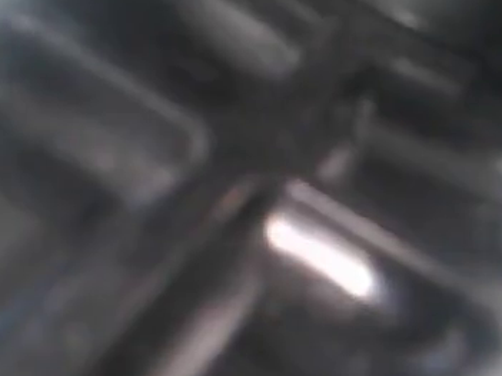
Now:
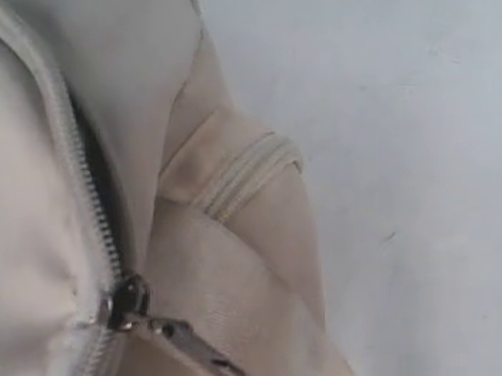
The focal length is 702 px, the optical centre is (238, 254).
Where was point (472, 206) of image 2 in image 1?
out of view
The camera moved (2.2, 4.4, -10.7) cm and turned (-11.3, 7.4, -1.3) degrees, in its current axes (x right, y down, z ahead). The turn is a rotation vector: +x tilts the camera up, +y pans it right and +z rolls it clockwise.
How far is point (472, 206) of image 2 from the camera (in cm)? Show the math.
In image 1: out of view, so can't triangulate
Depth ≈ 34.1 cm
